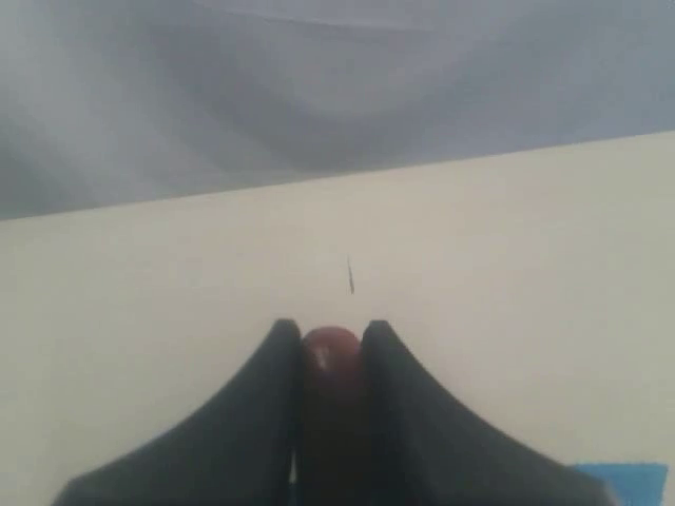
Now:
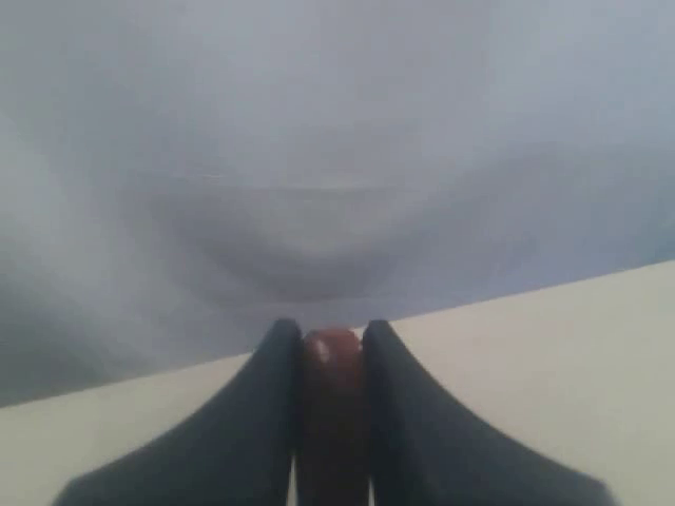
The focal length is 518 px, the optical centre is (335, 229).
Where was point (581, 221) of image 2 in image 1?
[647, 87]
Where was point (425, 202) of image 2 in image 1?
[472, 49]
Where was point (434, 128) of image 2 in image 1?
out of view
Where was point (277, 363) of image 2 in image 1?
on the gripper
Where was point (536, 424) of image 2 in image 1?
[625, 283]
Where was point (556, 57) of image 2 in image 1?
out of view
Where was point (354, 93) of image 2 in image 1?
out of view
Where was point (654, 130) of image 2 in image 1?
out of view
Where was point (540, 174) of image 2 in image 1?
[613, 20]
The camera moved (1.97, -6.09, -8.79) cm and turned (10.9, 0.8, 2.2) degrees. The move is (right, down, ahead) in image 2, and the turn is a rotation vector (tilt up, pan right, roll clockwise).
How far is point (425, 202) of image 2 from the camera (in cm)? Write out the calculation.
Match in image 1: (472, 49)
Lens distortion: small
Without the rotation = (472, 49) rotated by (-10.9, -0.8, -2.2) degrees = (453, 150)
Parallax in y = 150 - 202 = -52 px
Pixels from centre = 150 - 229 = -79 px
Depth = (focal length * move down - pixels from centre * move ahead) / parallax = (518 * (-6.09) - (-79) * (-8.79)) / (-52) = (-3154.62 - 694.41) / (-52) = -3849.03 / (-52) = 74.0 cm
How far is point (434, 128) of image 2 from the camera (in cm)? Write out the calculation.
Match in image 1: out of view, so can't triangulate
Depth ≈ 66.2 cm
